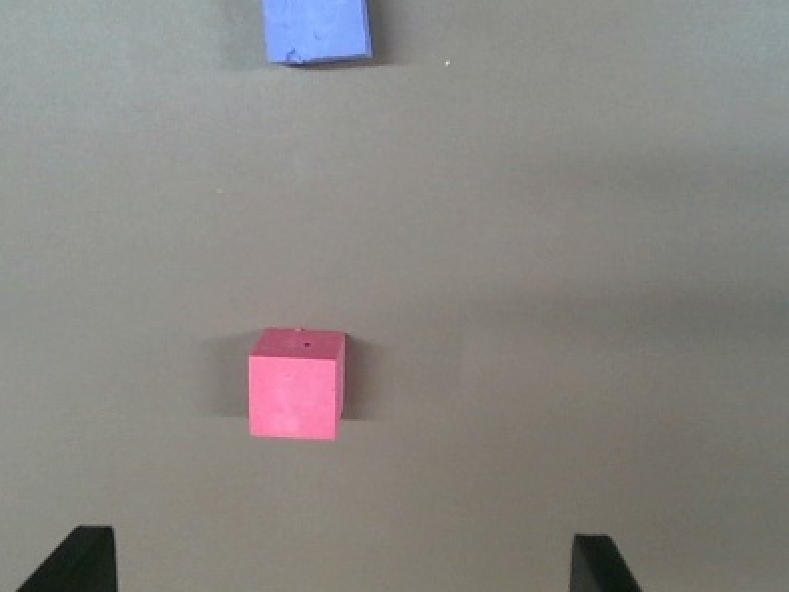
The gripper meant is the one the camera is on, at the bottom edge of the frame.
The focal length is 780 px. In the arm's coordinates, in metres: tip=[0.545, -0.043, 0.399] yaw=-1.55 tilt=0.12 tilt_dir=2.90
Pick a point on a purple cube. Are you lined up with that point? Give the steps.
Purple cube: at (313, 10)
Where the gripper would land: (396, 255)
Gap right in the picture ≈ -0.045 m
Gap up in the picture ≈ 0.161 m
Picture right, in the arm's axes = (cos(yaw), sin(yaw)) = (cos(-1.55), sin(-1.55)) = (0.021, -1.000)
Picture up, in the arm's axes = (-sin(yaw), cos(yaw)) = (1.000, 0.021)
Move = gap right × picture right + gap up × picture up = -0.045 × (0.021, -1.000) + 0.161 × (1.000, 0.021) = (0.160, 0.048) m
New position = tip + move = (0.545, -0.043) + (0.160, 0.048) = (0.705, 0.005) m
Distance to move = √(0.160² + 0.048²) = 0.167 m
Lined up (within 0.02 m)? 0.167 ≥ 0.02, so no
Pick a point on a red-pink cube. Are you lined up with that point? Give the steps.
Red-pink cube: at (293, 383)
Where the gripper would land: (396, 255)
Gap right in the picture ≈ -0.070 m
Gap up in the picture ≈ -0.079 m
Picture right, in the arm's axes = (cos(yaw), sin(yaw)) = (cos(-1.55), sin(-1.55)) = (0.021, -1.000)
Picture up, in the arm's axes = (-sin(yaw), cos(yaw)) = (1.000, 0.021)
Move = gap right × picture right + gap up × picture up = -0.070 × (0.021, -1.000) + (-0.079) × (1.000, 0.021) = (-0.080, 0.068) m
New position = tip + move = (0.545, -0.043) + (-0.080, 0.068) = (0.465, 0.025) m
Distance to move = √((-0.080)² + 0.068²) = 0.105 m
Lined up (within 0.02 m)? 0.105 ≥ 0.02, so no
